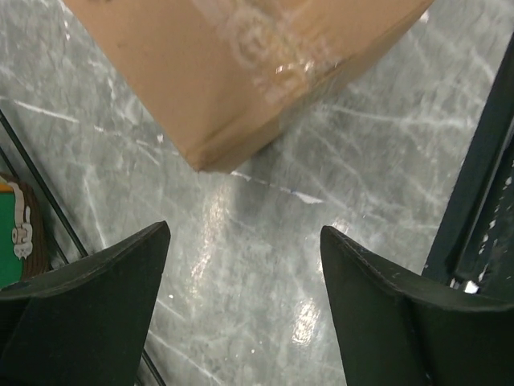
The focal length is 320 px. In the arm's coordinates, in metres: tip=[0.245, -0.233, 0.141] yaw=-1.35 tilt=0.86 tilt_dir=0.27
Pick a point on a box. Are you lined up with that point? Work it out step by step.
Box: pixel (200, 72)
Where the gripper would land if lowered vertically: (259, 211)
Error right in the picture: about -0.027 m
Error up in the picture: about 0.083 m
Picture right, in the arm's axes = (cos(yaw), sin(yaw)) = (cos(-1.35), sin(-1.35)) = (0.219, -0.976)
Picture up, in the arm's axes = (-sin(yaw), cos(yaw)) = (0.976, 0.219)
Move = error right * picture right + error up * picture up = -0.027 * (0.219, -0.976) + 0.083 * (0.976, 0.219) = (0.075, 0.045) m
Target = tip + move = (0.245, -0.233) + (0.075, 0.045) = (0.320, -0.188) m
Distance to move = sqrt(0.075^2 + 0.045^2) = 0.087 m
Lined up (within 0.02 m)? 0.087 >= 0.02, so no
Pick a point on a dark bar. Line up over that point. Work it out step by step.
Dark bar: pixel (482, 177)
Where the gripper would land if lowered vertically: (259, 211)
Error right in the picture: about 0.189 m
Error up in the picture: about 0.031 m
Picture right, in the arm's axes = (cos(yaw), sin(yaw)) = (cos(-1.35), sin(-1.35)) = (0.219, -0.976)
Picture up, in the arm's axes = (-sin(yaw), cos(yaw)) = (0.976, 0.219)
Move = error right * picture right + error up * picture up = 0.189 * (0.219, -0.976) + 0.031 * (0.976, 0.219) = (0.072, -0.178) m
Target = tip + move = (0.245, -0.233) + (0.072, -0.178) = (0.317, -0.411) m
Distance to move = sqrt(0.072^2 + (-0.178)^2) = 0.192 m
Lined up before moving (within 0.02 m)? 0.192 >= 0.02, so no
